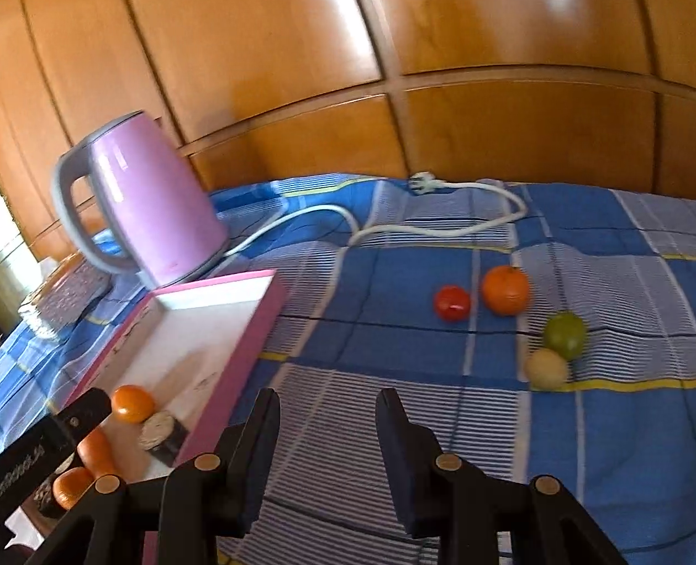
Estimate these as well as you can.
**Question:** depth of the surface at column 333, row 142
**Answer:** about 474 millimetres

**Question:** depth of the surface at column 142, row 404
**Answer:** about 223 millimetres

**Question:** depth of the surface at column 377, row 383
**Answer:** about 224 millimetres

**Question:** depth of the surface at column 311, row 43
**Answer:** about 384 millimetres

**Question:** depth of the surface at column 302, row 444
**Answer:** about 194 millimetres

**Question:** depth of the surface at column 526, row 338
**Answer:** about 221 millimetres

